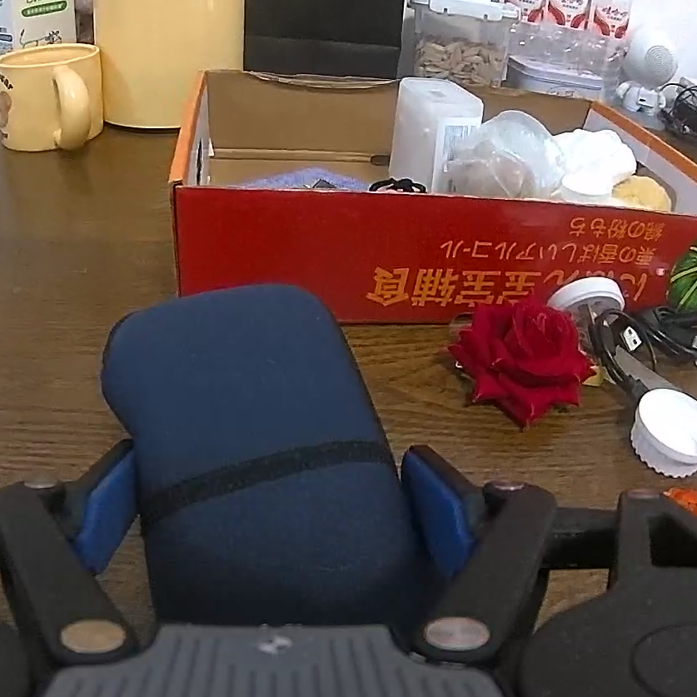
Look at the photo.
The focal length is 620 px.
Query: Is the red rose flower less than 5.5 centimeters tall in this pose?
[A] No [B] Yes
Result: B
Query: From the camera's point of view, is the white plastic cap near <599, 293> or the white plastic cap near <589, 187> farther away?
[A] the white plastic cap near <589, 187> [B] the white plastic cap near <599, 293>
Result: A
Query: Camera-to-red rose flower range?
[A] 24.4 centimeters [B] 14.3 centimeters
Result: A
